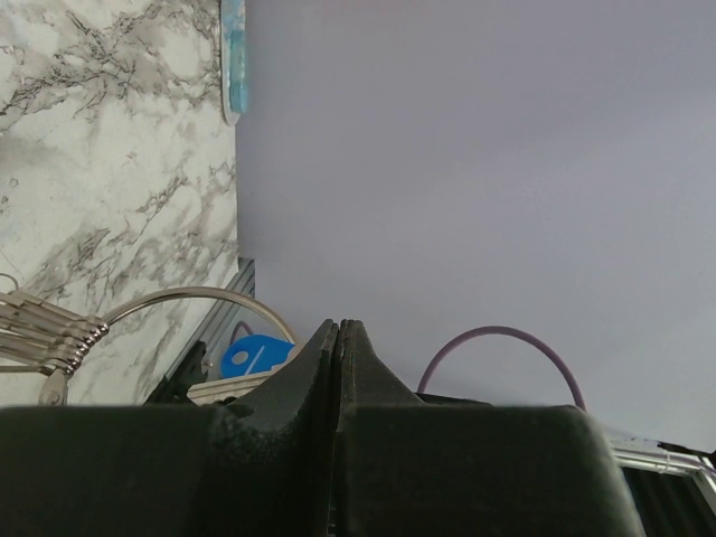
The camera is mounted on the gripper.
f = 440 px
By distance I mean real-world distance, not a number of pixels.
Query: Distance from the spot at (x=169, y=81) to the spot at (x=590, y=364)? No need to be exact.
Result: about 758 millimetres
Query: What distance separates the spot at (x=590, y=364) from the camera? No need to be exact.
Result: about 761 millimetres
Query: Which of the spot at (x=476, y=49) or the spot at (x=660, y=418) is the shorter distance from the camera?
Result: the spot at (x=476, y=49)
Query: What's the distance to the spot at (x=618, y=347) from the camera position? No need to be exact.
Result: about 735 millimetres
